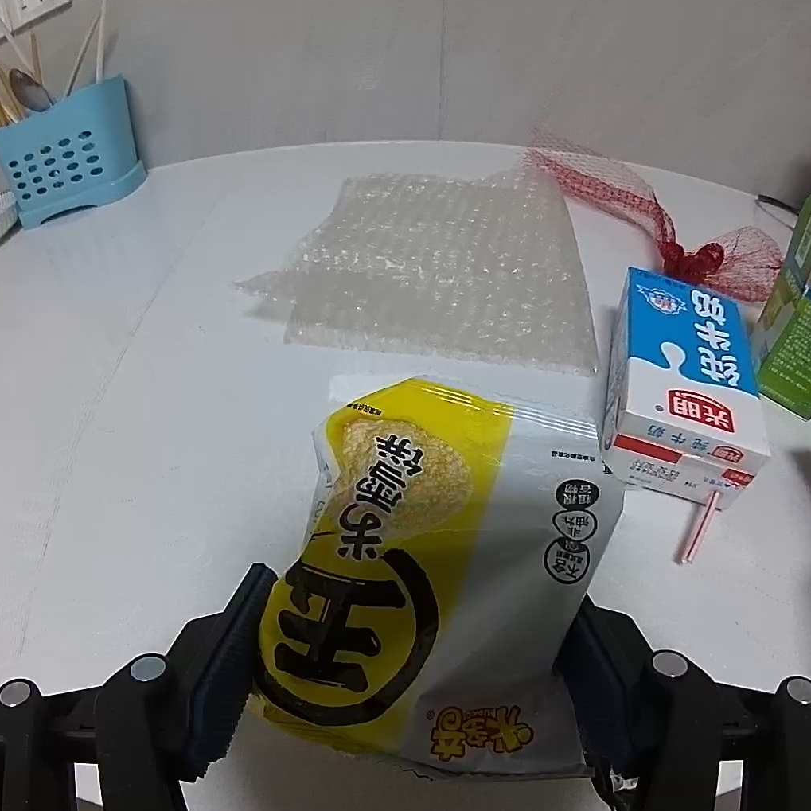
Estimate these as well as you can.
What is the distance between the camera and the crinkly yellow-and-silver snack bag near 461,521?
(A) 22.2 centimetres
(B) 14.8 centimetres
(C) 6.6 centimetres
(D) 9.8 centimetres
=> D
Measure the width of the crinkly yellow-and-silver snack bag near 461,521 from the image.
(A) 5.7 centimetres
(B) 10.2 centimetres
=> A
